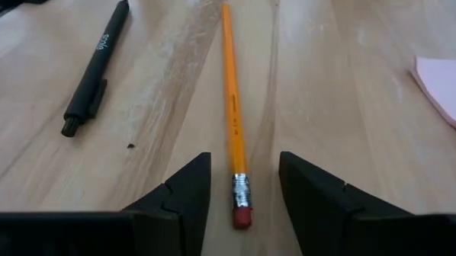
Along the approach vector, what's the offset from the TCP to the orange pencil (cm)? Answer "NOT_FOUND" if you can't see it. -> 2.8
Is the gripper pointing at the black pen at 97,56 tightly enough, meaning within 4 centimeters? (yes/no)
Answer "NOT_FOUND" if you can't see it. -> No
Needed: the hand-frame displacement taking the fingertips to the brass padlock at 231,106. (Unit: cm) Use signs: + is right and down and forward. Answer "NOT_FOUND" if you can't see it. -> NOT_FOUND
